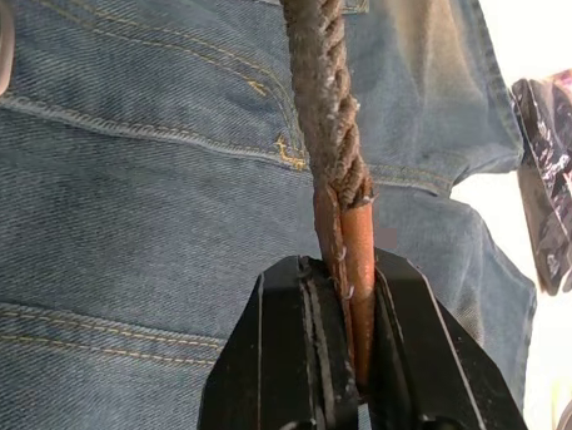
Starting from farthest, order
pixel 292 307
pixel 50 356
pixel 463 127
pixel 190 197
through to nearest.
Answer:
pixel 463 127, pixel 190 197, pixel 50 356, pixel 292 307

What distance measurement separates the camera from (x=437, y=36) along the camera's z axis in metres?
0.344

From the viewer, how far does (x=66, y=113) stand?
0.498 feet

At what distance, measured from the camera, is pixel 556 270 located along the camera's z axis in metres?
0.471

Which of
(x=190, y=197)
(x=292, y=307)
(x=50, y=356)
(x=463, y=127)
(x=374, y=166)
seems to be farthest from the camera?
(x=463, y=127)

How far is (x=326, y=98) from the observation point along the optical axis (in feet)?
0.236

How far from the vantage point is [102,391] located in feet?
0.475

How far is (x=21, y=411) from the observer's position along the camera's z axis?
0.128 m

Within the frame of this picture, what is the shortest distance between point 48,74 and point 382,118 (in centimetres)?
18.8

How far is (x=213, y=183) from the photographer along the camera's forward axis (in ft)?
0.624

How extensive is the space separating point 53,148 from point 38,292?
0.043m

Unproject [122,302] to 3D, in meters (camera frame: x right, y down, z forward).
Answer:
(-0.051, 0.028, 0.154)

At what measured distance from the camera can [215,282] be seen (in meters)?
0.183

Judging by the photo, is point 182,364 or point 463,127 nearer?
point 182,364

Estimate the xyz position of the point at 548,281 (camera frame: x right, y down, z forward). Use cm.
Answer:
(26.0, 6.5, 47.6)

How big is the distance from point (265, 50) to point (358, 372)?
0.185 m

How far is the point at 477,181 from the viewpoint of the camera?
1.372 ft

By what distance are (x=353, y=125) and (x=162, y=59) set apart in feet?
0.438

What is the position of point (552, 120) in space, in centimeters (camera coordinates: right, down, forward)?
(26.1, -9.2, 47.9)

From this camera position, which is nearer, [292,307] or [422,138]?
[292,307]

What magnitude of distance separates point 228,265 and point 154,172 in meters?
0.044

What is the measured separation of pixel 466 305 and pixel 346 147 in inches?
10.33

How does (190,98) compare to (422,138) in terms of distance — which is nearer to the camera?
(190,98)
